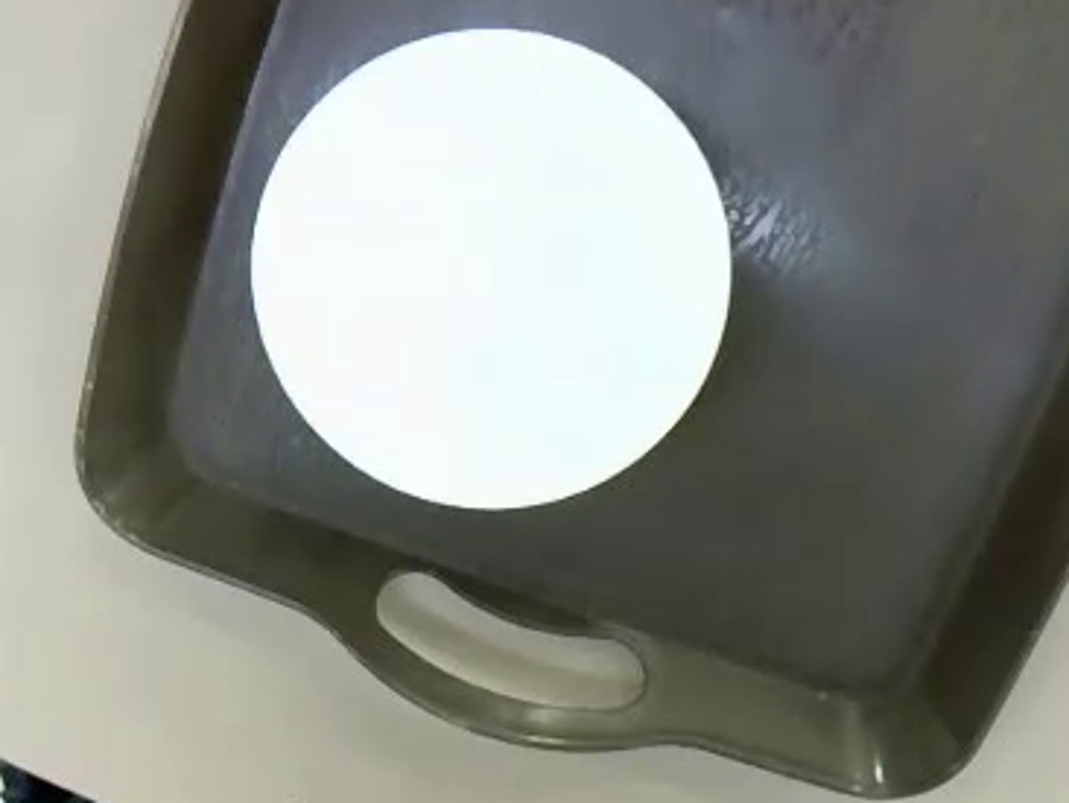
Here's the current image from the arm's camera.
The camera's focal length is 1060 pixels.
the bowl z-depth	9 inches.
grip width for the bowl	4 inches.
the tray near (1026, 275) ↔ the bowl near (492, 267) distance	6 inches.
